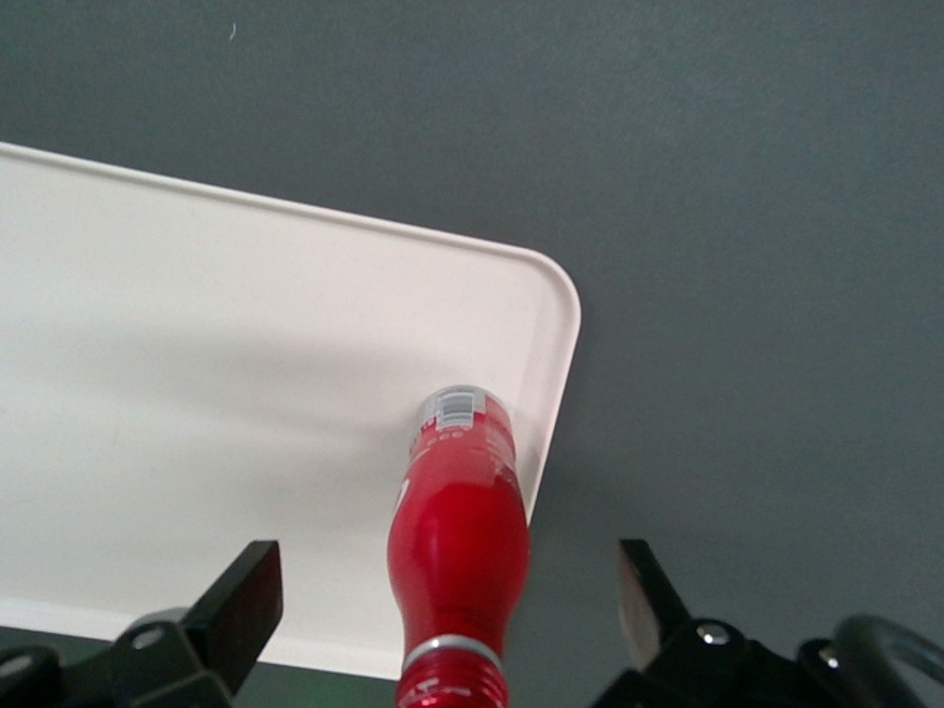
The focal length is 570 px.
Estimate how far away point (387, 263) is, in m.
0.252
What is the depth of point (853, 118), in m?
0.241
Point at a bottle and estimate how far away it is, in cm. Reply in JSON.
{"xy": [457, 549], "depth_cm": 15.7}
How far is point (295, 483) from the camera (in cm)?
28.2
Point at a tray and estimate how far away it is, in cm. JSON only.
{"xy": [224, 357], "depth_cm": 26.2}
